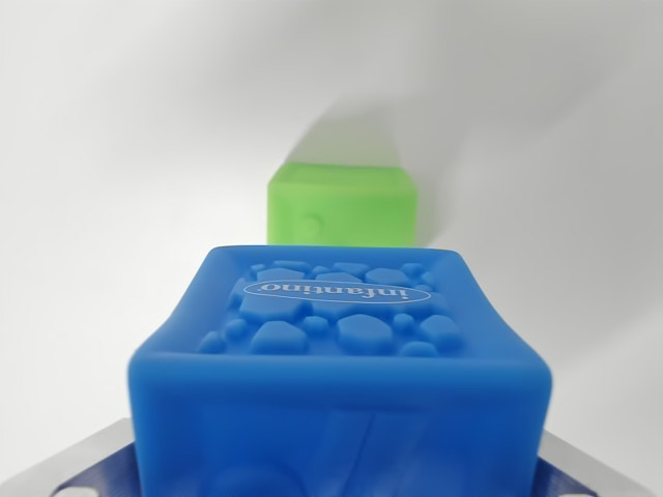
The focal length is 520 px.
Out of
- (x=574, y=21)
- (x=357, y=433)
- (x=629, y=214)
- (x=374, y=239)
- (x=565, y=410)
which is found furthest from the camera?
(x=565, y=410)

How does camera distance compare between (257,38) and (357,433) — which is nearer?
(357,433)

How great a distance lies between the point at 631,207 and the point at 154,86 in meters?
0.22

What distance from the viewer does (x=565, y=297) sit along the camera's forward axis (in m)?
0.25

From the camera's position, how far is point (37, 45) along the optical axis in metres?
0.22

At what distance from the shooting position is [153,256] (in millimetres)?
247

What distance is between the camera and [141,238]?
0.24m

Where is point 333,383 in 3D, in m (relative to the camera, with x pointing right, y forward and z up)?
(-0.001, 0.071, -0.018)

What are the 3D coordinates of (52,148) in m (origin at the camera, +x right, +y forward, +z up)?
(-0.126, 0.232, 0.045)

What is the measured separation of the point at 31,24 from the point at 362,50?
0.448 feet

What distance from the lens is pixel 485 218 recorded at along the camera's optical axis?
240 mm

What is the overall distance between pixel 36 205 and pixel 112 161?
1.65 inches

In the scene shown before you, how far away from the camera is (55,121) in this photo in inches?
9.00

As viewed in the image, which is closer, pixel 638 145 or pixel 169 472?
pixel 169 472

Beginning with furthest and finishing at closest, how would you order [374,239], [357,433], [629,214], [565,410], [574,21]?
[565,410] > [629,214] > [574,21] > [374,239] > [357,433]

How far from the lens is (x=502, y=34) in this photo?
0.711ft

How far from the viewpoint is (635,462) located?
27.7 centimetres

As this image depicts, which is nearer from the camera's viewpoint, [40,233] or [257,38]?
[257,38]

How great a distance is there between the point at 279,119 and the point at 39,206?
116mm

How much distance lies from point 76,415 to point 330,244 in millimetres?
177

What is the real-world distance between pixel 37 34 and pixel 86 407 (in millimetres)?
178

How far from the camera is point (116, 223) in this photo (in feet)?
0.79

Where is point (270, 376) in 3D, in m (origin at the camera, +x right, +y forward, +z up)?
(-0.009, 0.071, -0.017)
